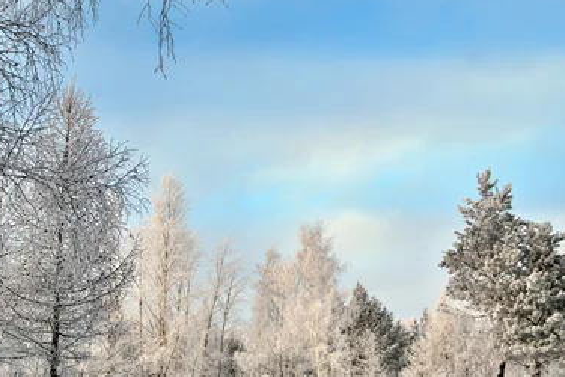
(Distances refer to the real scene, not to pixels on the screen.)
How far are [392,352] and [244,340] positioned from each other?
1686cm

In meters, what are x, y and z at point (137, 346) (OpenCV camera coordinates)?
(-6.41, 6.97, 21.87)

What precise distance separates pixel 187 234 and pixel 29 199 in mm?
21450

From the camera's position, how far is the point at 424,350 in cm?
4310

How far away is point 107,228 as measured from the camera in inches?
142

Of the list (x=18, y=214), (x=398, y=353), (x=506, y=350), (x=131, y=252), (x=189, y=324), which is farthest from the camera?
(x=398, y=353)

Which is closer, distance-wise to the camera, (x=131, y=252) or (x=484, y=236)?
(x=131, y=252)

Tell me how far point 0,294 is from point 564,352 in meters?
19.8

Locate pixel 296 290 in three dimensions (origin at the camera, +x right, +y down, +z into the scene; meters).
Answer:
(0.70, 5.91, 29.89)

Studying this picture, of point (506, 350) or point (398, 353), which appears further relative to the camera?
point (398, 353)

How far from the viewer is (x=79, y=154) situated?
7.19 m

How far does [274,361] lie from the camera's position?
95.2 ft

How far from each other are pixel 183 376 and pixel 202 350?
1622mm

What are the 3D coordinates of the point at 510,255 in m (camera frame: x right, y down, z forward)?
(8.37, 2.53, 20.33)

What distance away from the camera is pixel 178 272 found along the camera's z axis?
23.8 meters

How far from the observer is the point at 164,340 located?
74.5 feet

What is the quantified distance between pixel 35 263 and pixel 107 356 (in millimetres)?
15120

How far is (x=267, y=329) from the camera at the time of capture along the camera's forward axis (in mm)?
29680

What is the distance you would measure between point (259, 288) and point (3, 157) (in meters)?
28.8

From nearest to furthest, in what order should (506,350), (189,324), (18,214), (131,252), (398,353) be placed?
(18,214) → (131,252) → (506,350) → (189,324) → (398,353)

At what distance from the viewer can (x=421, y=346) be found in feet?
144

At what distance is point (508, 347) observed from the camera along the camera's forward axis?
2005 centimetres

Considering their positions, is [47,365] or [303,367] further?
[303,367]
